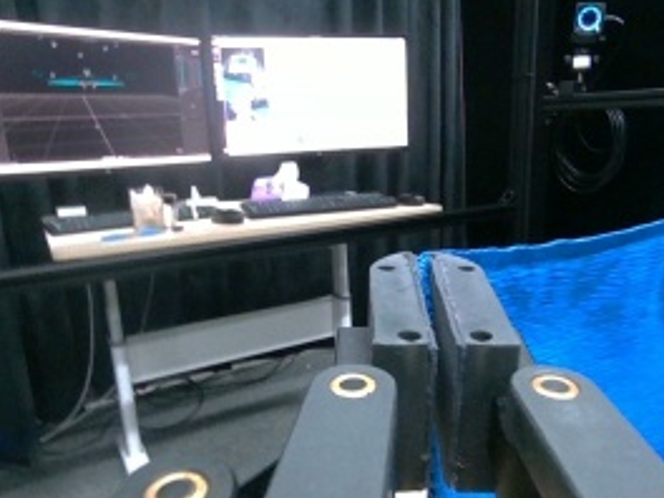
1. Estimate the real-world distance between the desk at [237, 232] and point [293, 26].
115.7cm.
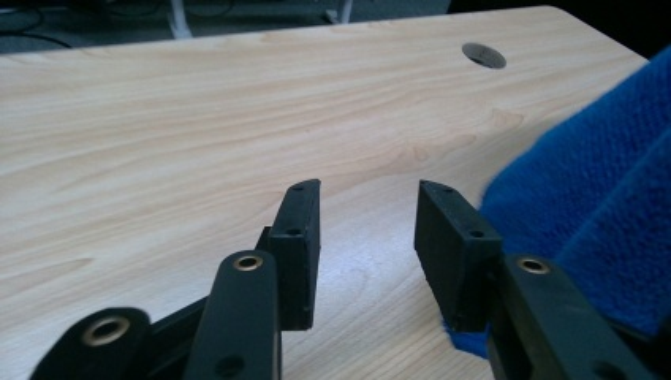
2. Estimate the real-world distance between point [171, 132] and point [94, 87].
6.7cm.
